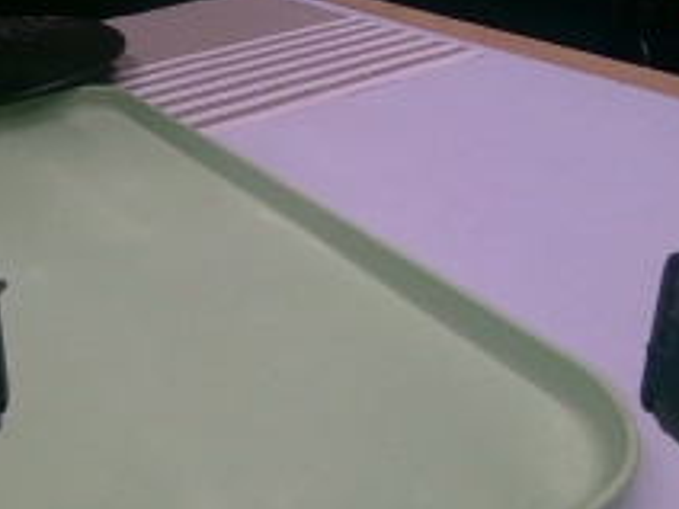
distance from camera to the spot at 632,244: 11.7 in
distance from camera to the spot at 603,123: 16.1 in
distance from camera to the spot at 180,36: 22.1 in
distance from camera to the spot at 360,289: 10.3 in
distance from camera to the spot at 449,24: 23.2 in
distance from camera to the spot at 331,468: 7.5 in
